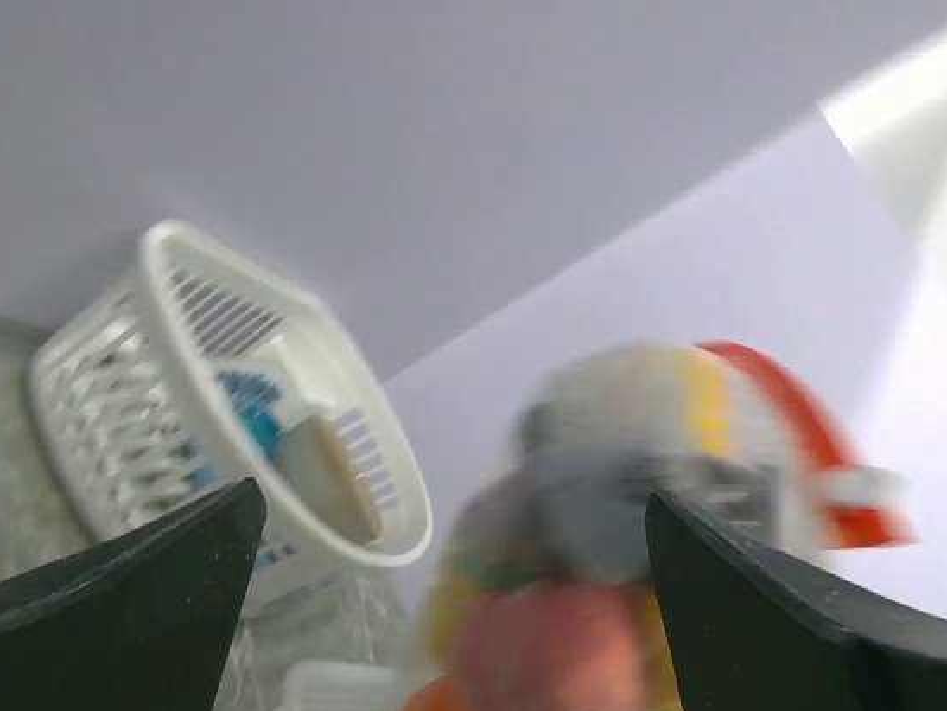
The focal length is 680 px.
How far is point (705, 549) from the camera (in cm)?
11.2
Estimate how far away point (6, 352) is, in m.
0.542
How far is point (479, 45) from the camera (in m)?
0.552
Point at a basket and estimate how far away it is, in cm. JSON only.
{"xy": [144, 433], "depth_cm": 51.3}
